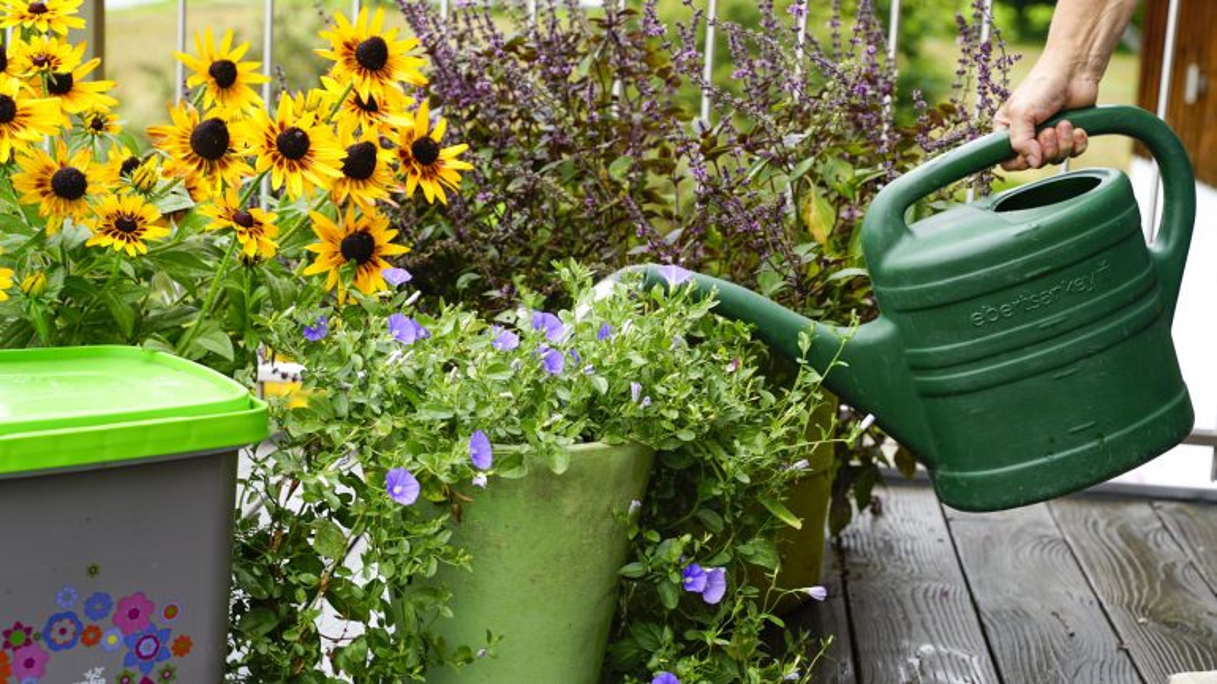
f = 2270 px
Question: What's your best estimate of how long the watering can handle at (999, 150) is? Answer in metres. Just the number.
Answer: 0.34

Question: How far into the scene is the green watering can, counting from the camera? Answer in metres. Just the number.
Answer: 2.32

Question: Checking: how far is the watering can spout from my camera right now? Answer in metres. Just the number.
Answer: 2.41

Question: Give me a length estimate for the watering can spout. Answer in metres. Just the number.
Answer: 0.35

